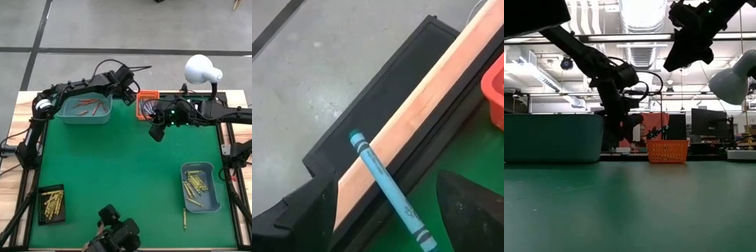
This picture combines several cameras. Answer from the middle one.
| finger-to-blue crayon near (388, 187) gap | 3.9 centimeters. |
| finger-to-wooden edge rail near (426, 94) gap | 9.3 centimeters. |
